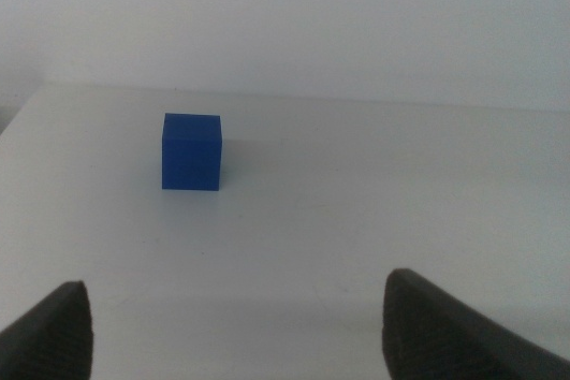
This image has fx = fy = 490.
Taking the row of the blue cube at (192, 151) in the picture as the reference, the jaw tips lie below it.
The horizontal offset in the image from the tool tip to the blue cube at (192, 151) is 3.2 cm to the left.
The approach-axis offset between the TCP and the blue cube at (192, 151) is 29.7 cm.
